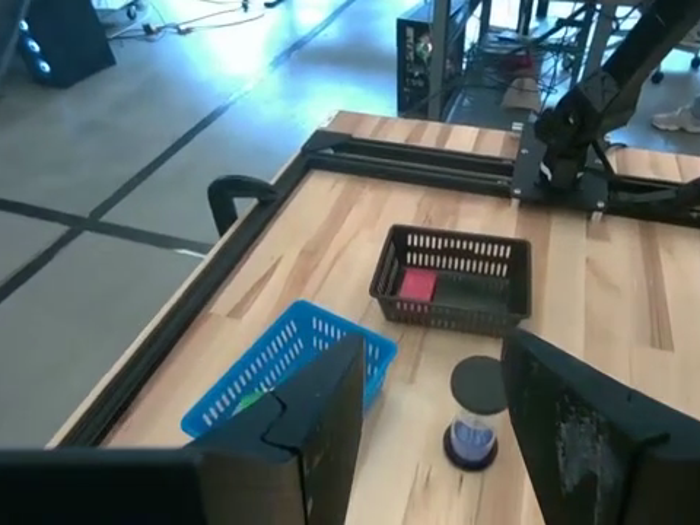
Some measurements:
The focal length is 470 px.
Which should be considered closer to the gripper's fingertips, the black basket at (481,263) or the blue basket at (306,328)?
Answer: blue basket
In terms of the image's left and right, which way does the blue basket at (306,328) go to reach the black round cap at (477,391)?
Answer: right
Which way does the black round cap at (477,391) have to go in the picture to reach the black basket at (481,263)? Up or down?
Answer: up
